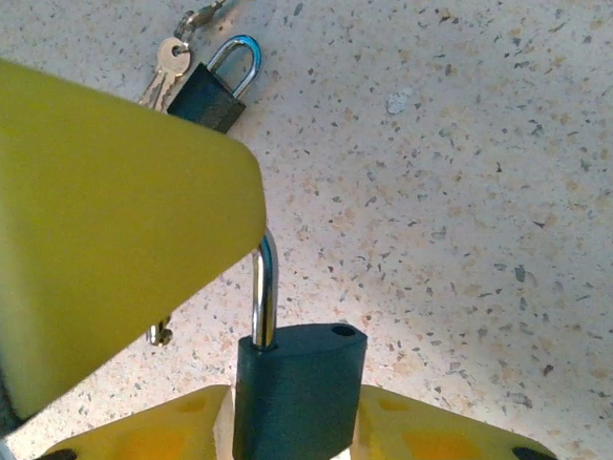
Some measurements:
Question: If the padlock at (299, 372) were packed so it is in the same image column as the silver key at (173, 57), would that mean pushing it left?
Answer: yes

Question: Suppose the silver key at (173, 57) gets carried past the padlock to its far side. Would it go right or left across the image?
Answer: right

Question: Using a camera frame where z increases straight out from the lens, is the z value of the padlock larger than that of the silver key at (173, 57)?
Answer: no

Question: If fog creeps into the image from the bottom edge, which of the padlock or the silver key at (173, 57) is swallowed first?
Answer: the padlock

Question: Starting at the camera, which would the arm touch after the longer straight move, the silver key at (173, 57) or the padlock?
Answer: the silver key

